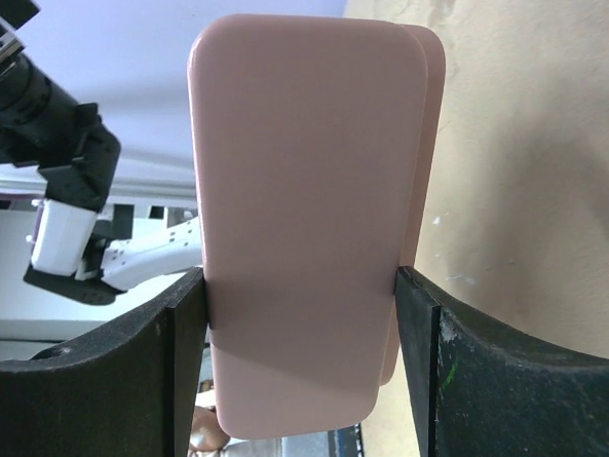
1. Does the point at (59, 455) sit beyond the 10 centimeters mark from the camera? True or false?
false
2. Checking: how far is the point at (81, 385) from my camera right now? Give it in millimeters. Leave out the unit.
60
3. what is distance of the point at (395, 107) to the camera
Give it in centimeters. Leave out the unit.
11.7
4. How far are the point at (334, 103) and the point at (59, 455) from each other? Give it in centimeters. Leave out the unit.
9.9
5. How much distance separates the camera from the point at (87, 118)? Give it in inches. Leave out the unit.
15.2
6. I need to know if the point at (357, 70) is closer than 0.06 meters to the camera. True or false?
false
